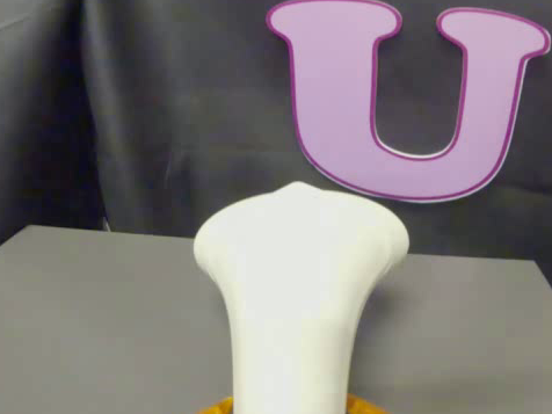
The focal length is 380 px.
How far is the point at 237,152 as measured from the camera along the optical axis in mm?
510

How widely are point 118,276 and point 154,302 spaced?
0.168 feet

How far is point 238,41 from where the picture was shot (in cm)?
43.1

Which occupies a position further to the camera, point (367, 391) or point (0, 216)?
point (0, 216)

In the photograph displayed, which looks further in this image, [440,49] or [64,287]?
[440,49]

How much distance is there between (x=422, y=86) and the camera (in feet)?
1.35

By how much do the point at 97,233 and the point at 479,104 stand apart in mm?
451

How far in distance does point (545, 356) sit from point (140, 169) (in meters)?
0.50

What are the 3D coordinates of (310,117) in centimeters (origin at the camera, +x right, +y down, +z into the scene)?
(4.2, -13.2, 47.2)

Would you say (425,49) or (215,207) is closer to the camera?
(425,49)

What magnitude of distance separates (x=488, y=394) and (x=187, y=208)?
18.69 inches

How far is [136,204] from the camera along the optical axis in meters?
0.50

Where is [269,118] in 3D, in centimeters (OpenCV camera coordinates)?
(-0.9, -13.2, 48.1)

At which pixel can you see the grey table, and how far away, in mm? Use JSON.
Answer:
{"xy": [51, 351], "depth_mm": 194}

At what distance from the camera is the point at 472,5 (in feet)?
1.09

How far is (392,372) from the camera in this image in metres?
0.18

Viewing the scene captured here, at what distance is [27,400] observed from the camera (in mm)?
154

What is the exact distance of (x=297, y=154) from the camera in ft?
1.64
